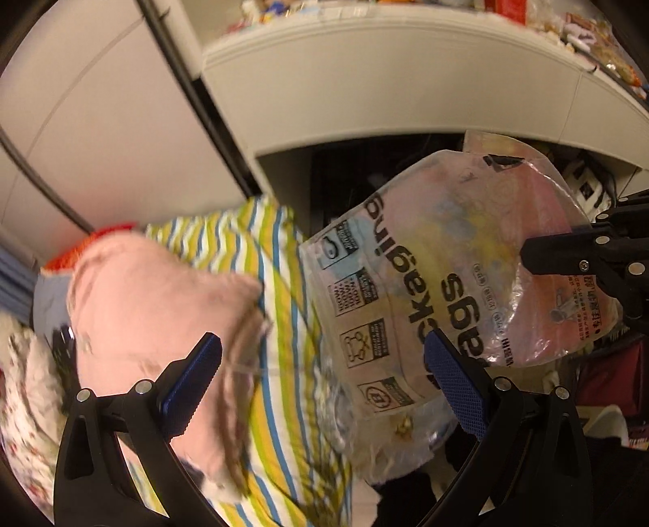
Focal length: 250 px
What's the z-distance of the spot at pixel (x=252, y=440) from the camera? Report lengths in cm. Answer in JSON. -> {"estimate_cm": 29.3}
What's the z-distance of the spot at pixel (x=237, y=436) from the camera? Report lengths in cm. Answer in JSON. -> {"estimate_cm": 27.7}
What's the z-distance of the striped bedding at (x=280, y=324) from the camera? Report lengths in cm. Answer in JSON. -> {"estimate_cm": 39.0}
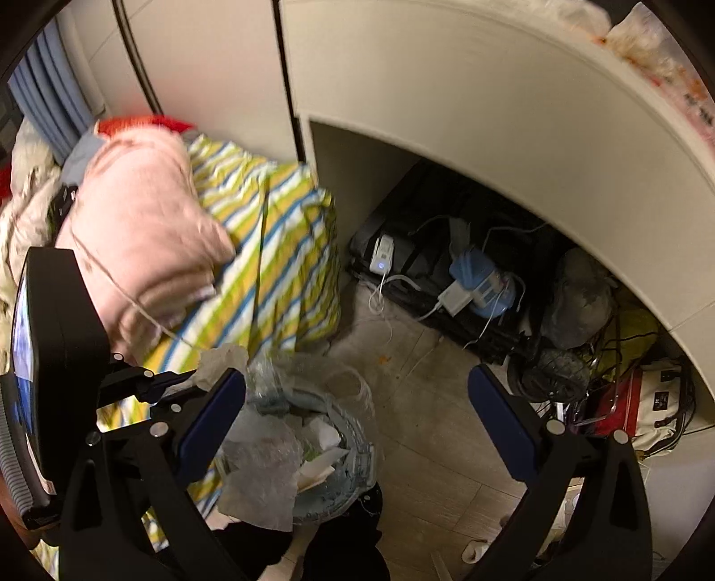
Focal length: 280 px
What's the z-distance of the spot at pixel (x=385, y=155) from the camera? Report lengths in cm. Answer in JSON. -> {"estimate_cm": 61.5}
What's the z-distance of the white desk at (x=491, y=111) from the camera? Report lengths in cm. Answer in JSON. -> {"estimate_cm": 17.3}
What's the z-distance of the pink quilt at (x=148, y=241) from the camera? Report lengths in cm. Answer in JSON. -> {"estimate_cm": 25.5}
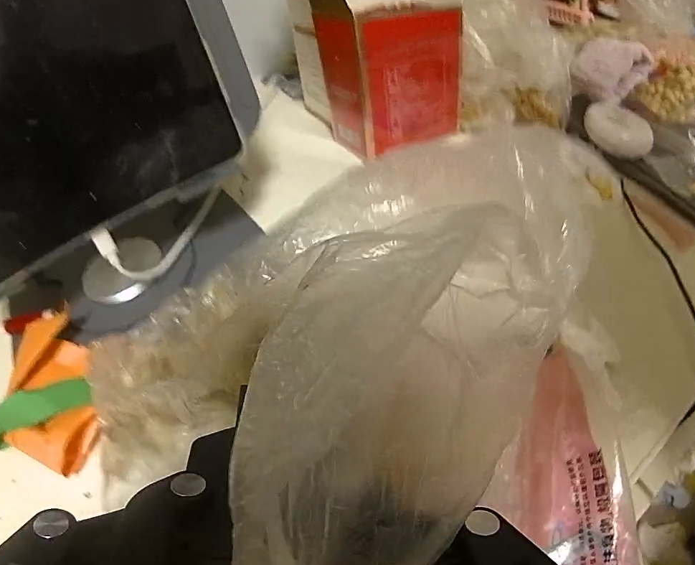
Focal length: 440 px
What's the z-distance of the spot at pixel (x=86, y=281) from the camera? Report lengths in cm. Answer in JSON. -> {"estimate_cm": 27.9}
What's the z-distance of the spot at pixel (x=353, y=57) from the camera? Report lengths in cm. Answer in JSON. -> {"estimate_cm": 30.7}
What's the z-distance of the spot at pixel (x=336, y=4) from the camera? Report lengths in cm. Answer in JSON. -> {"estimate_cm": 27.8}
